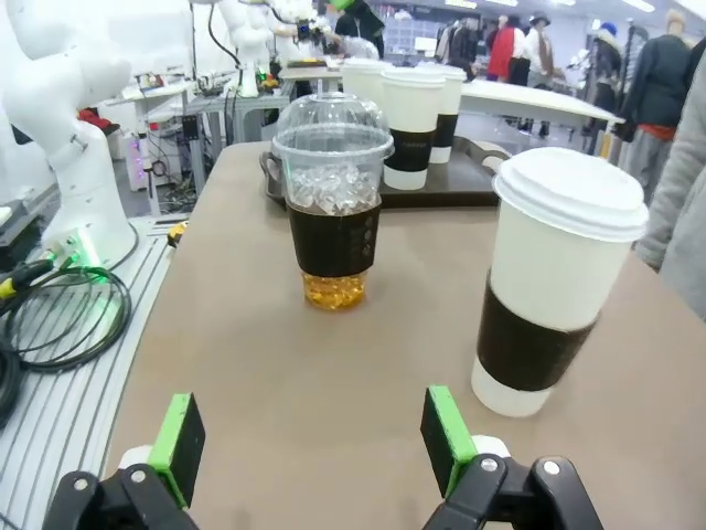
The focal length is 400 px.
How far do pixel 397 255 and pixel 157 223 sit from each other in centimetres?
59.3

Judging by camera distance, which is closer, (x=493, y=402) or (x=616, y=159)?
(x=493, y=402)

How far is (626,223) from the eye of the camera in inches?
6.26

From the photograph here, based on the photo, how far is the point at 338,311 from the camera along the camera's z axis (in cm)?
35.1

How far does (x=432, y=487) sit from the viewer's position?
0.705ft

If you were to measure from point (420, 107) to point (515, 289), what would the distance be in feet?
1.173

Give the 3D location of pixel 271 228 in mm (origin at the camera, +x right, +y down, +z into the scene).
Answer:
(-100, -57, 478)

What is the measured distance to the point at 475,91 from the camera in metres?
1.701

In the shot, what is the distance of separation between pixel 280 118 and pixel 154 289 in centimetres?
44.6

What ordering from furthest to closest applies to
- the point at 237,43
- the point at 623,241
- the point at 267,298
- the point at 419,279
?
the point at 237,43
the point at 419,279
the point at 267,298
the point at 623,241

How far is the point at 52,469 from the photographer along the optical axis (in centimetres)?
31.7

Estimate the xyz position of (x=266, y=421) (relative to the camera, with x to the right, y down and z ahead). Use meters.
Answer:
(-0.059, 0.098, 0.253)

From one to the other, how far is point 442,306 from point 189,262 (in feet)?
0.887

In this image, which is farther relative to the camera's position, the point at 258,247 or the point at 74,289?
the point at 74,289

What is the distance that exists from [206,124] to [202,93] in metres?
0.218

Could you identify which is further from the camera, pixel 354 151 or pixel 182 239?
pixel 182 239

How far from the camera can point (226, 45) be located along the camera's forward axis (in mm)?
2287

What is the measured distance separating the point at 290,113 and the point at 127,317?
43.7 cm

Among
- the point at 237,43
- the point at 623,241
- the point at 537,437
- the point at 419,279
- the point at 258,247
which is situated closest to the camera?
the point at 623,241

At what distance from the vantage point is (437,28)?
18.405 feet

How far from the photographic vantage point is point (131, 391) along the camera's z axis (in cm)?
26.2

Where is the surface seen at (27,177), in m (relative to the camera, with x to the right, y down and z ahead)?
(-2.632, -0.787, 2.365)

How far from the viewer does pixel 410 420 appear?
0.258 metres
